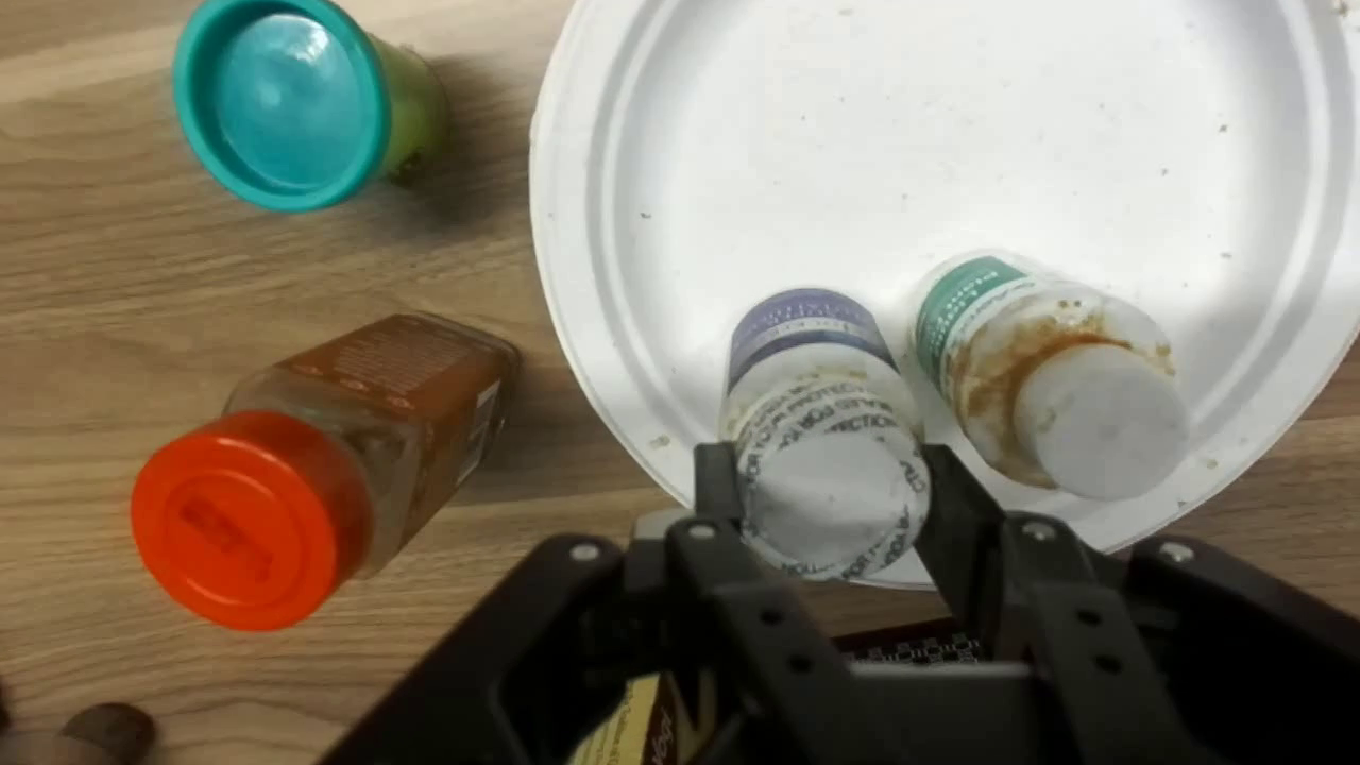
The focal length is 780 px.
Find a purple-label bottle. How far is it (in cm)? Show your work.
Pixel: (823, 410)
Edge pixels: (737, 453), (916, 413)
Apparent span = √((916 − 737)² + (453 − 413)²) = 183 px
True span ≈ 3.8 cm
Depth = focal length × true span / apparent span = 780 × 3.8 / 183 = 16.2 cm
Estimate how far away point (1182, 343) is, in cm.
21.6
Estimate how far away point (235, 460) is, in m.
0.15
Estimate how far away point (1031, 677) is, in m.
0.09
